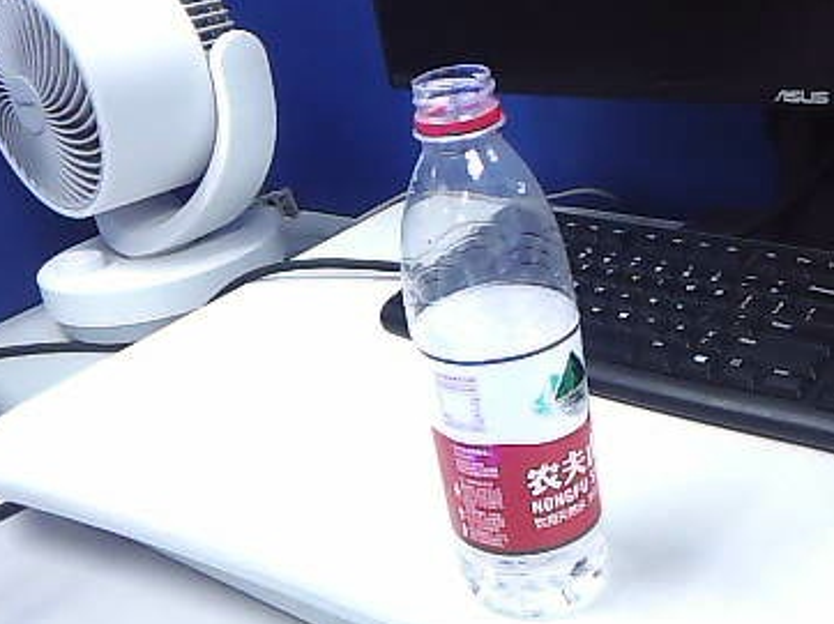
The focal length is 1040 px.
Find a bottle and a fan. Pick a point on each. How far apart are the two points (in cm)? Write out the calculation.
Bottle: pixel (501, 385), depth: about 37.5 cm
Fan: pixel (132, 132), depth: about 78.5 cm
Difference in the image plane: about 30.3 cm
Depth difference = 78.5 - 37.5 = 41.0 cm
Total distance = sqrt(difference in the image plane^2 + depth difference^2) = sqrt(30.3^2 + 41.0^2) = 51.0 cm
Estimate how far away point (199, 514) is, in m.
0.533
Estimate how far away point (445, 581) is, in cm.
46.3
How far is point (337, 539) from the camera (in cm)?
50.0
